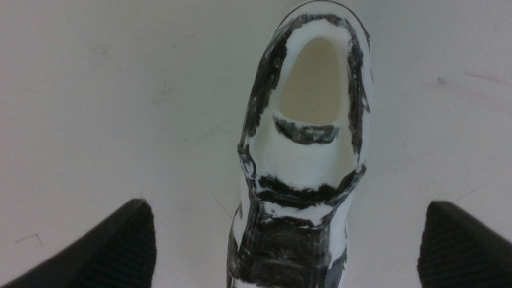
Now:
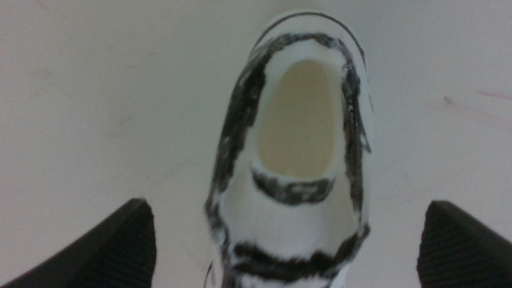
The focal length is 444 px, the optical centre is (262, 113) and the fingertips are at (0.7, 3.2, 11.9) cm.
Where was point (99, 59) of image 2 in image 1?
[147, 39]
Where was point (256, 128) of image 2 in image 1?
[278, 91]
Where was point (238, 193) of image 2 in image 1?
[264, 140]
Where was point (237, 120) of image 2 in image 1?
[263, 84]
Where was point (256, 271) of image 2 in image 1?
[275, 199]
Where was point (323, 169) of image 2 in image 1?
[331, 121]
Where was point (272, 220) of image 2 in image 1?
[289, 157]
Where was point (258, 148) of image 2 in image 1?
[280, 106]
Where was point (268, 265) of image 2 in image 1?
[285, 194]
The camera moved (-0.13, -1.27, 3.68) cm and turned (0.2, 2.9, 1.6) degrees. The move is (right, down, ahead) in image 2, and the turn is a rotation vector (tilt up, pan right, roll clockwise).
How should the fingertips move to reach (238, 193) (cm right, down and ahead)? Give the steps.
Match in image 1: (264, 140)
Lens distortion: small
Corrected for the turn = (264, 140) rotated by (-0.2, -2.9, -1.6) degrees = (242, 142)
Shift in y = 142 - 193 = -51 px
Pixels from centre = 142 - 113 = 29 px
Depth = (focal length * move down - pixels from centre * move ahead) / shift = (444 * (-1.27) - 29 * 3.68) / (-51) = (-563.88 - 106.72) / (-51) = -670.6 / (-51) = 13.1 cm
Right of the camera = (x - centre x) * depth / focal length = (238 - 262) * 13.1 / 444 = -0.7 cm
Down from the camera = (y - centre y) * depth / focal length = (193 - 113) * 13.1 / 444 = 2.4 cm
From the fingertips = (right, down, depth) - fingertips = (-0.7, 2.4, 13.1) - (0.7, 3.2, 11.9) = (-1.4, -0.8, 1.2) cm
If I closed now, would that point be between the fingertips? no
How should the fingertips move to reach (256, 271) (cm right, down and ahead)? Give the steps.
Match in image 1: (275, 199)
Lens distortion: small
Corrected for the turn = (275, 199) rotated by (-0.2, -2.9, -1.6) degrees = (255, 200)
Shift in y = 200 - 271 = -71 px
Pixels from centre = 200 - 113 = 87 px
Depth = (focal length * move down - pixels from centre * move ahead) / shift = (444 * (-1.27) - 87 * 3.68) / (-71) = (-563.88 - 320.16) / (-71) = -884.04 / (-71) = 12.5 cm
Right of the camera = (x - centre x) * depth / focal length = (256 - 262) * 12.5 / 444 = -0.2 cm
Down from the camera = (y - centre y) * depth / focal length = (271 - 113) * 12.5 / 444 = 4.4 cm
From the fingertips = (right, down, depth) - fingertips = (-0.2, 4.4, 12.5) - (0.7, 3.2, 11.9) = (-0.9, 1.2, 0.6) cm
If I closed now, would that point be between the fingertips? maybe
